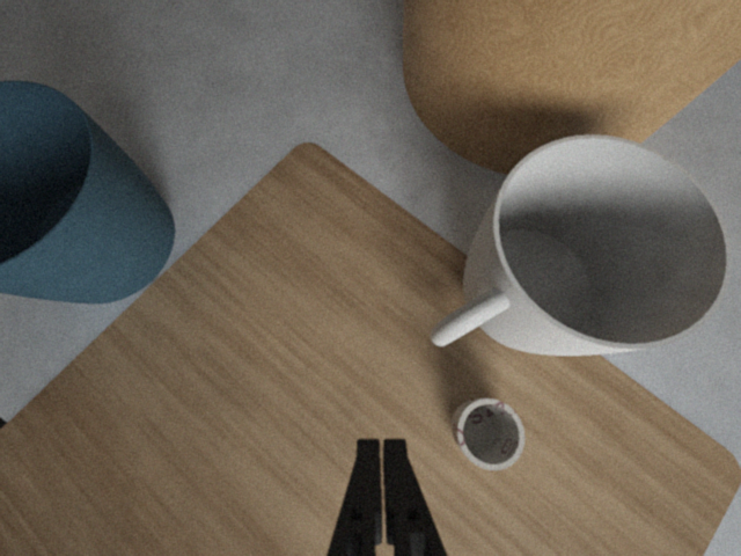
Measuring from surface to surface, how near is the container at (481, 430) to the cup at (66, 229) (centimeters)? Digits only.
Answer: 19
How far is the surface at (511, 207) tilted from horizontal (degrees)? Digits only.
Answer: 85
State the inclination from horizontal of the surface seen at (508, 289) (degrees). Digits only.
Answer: 88
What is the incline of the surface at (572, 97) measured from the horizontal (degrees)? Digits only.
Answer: 88
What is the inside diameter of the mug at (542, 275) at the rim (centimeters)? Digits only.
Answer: 9
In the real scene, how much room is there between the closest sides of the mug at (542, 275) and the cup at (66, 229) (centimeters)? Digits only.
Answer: 16
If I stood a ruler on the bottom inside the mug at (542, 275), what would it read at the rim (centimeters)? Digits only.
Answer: 8
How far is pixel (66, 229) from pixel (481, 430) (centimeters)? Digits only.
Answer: 22
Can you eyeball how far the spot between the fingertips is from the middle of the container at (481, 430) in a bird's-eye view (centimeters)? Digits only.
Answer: 5
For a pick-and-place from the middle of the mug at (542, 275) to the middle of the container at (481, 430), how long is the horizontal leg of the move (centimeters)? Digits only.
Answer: 9
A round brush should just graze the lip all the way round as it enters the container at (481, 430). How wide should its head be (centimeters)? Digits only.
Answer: 3
